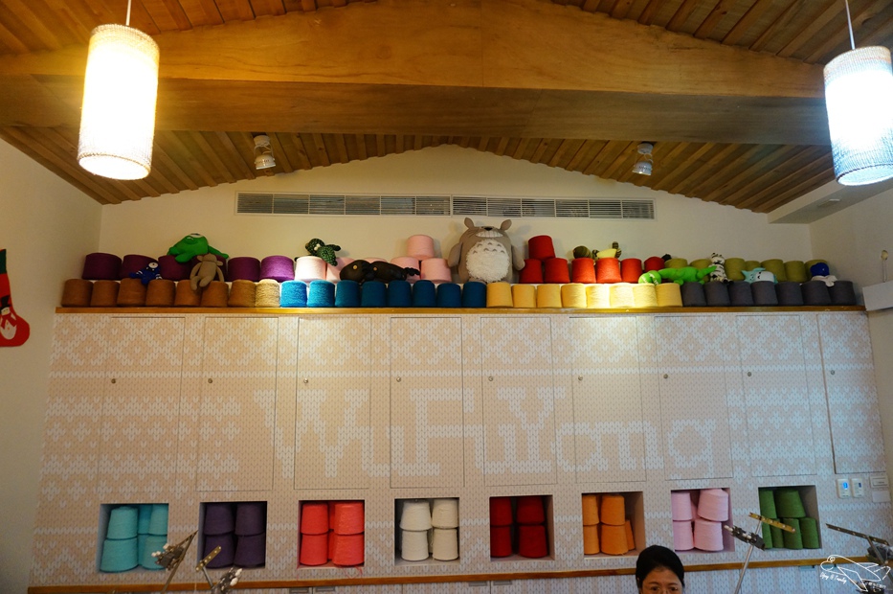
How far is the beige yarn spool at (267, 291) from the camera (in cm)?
386.2
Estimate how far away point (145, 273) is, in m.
3.684
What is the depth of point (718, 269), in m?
3.928
